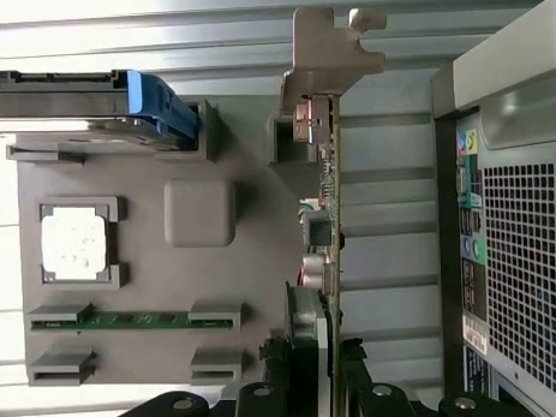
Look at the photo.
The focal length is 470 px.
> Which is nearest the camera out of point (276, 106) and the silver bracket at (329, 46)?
silver bracket at (329, 46)
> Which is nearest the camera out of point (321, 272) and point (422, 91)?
point (321, 272)
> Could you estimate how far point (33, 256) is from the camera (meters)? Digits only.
0.336
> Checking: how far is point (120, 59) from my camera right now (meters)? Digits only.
0.341
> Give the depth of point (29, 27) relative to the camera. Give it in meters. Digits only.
0.341
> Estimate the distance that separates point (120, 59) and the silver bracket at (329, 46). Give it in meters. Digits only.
0.253
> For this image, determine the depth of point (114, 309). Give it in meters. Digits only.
0.343
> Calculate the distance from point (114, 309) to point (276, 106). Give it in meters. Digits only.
0.188
